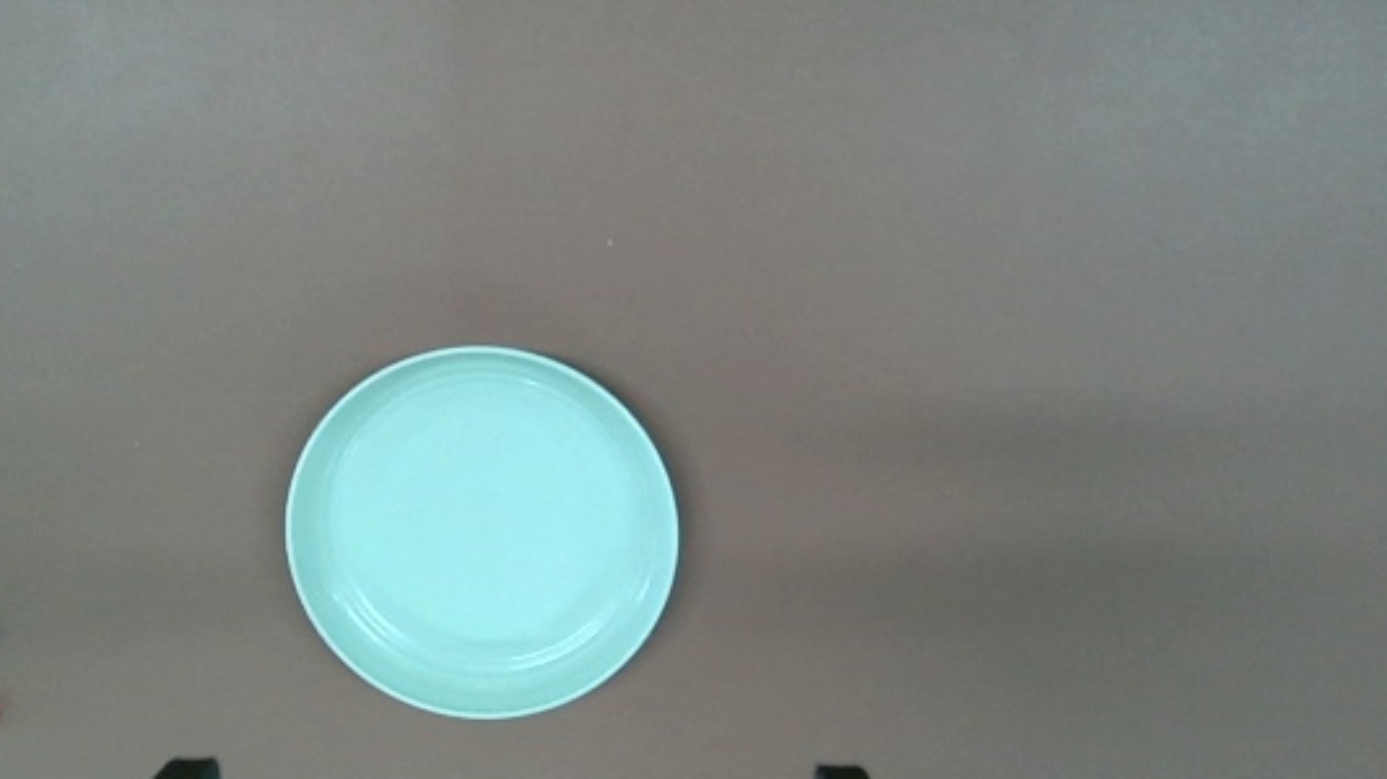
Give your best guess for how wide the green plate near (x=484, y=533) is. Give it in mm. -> 200
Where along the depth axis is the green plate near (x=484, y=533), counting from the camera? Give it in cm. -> 53.0
